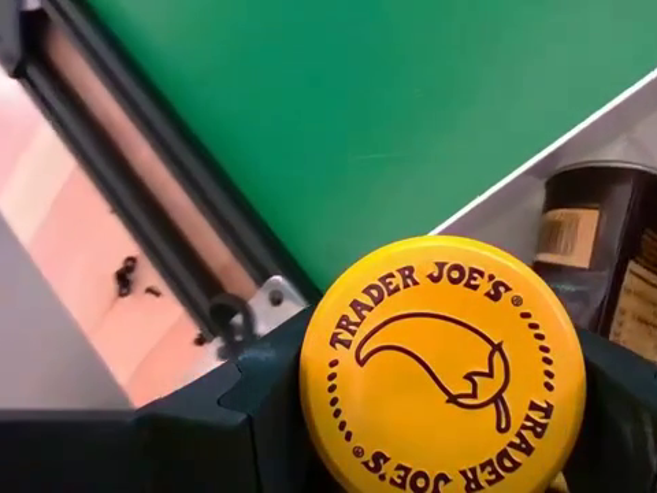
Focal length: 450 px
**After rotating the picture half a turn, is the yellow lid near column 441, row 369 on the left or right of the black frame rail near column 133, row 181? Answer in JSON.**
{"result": "left"}

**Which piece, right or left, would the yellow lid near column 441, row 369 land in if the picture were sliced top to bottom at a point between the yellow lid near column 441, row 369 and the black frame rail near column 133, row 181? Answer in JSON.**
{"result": "right"}

